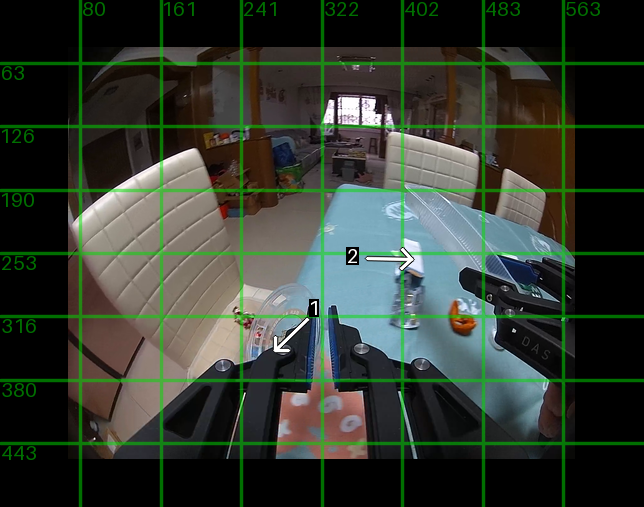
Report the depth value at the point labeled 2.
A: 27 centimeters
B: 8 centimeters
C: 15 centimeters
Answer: A
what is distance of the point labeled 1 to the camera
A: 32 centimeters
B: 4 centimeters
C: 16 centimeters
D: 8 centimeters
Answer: D
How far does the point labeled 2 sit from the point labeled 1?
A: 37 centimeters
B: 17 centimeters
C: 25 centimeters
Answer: C
